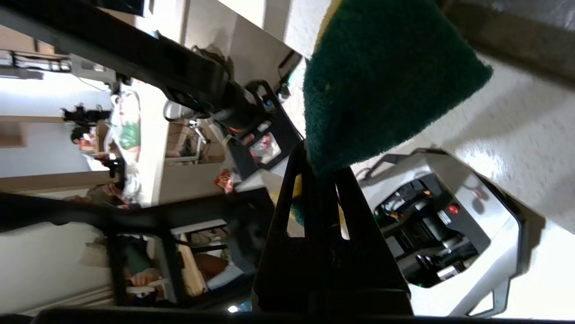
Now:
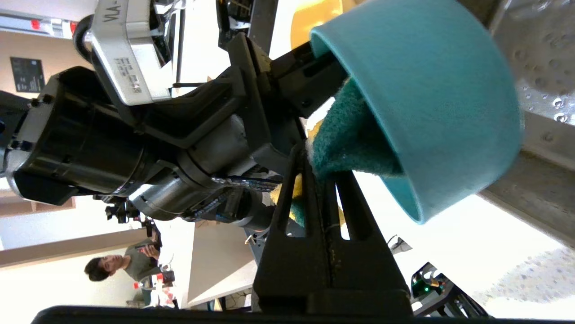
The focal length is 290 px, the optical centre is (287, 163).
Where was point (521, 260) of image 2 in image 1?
[488, 102]
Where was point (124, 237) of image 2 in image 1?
[84, 178]
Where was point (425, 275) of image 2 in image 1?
[387, 207]
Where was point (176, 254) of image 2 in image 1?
[143, 186]
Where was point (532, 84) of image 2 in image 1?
out of view
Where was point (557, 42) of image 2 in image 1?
out of view
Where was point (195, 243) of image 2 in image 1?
[164, 176]
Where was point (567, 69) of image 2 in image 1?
out of view
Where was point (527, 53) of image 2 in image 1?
out of view
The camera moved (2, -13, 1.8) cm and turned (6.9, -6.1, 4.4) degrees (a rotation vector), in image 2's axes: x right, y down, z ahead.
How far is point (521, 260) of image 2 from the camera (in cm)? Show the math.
Same point in image 1: (488, 102)
Lens distortion: small
With the camera's turn undone = (488, 102) rotated by (-6.9, 6.1, -4.4) degrees = (528, 117)
Shift in y = 117 - 260 = -143 px
Pixels from centre = 117 - 163 = -46 px
Depth = (focal length × move down - pixels from centre × move ahead) / shift = (290 × (-13) - (-46) × 1.8) / (-143) = (-3770 - (-82.8)) / (-143) = -3687.2 / (-143) = 25.8 cm
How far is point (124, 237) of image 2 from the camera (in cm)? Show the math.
Same point in image 1: (84, 178)
Lens distortion: small
With the camera's turn undone = (84, 178) rotated by (-6.9, 6.1, -4.4) degrees = (127, 225)
Shift in y = 225 - 237 = -12 px
Pixels from centre = 225 - 163 = 62 px
Depth = (focal length × move down - pixels from centre × move ahead) / shift = (290 × (-13) - 62 × 1.8) / (-12) = (-3770 - 111.6) / (-12) = -3881.6 / (-12) = 323.5 cm
